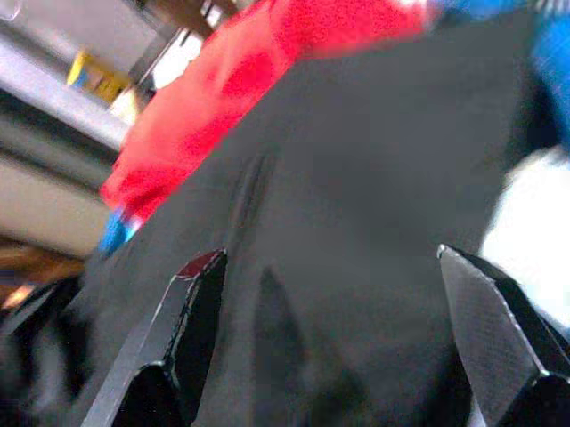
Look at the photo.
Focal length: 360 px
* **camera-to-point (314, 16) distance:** 0.205 m
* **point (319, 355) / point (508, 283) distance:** 0.060 m
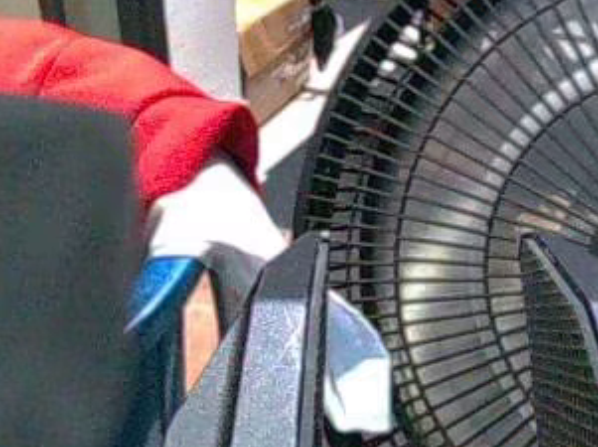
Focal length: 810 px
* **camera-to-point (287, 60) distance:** 1.517 m
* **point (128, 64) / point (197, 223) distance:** 0.098 m
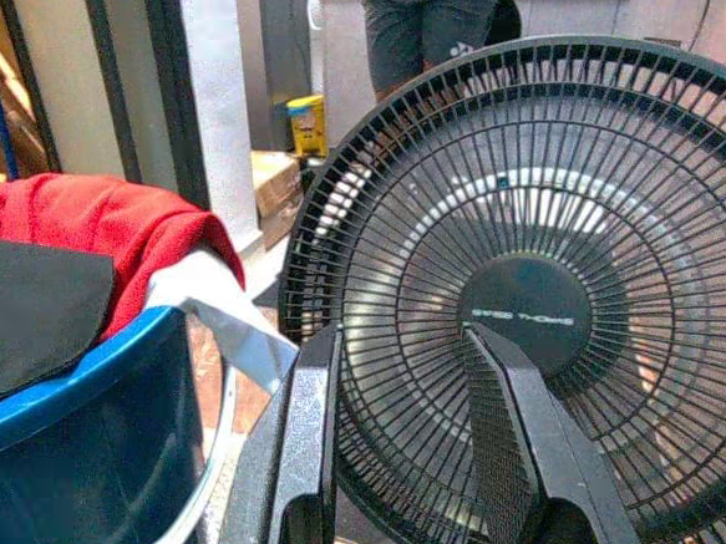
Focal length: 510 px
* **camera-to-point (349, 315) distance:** 0.348 m
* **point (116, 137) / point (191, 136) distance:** 0.158 m
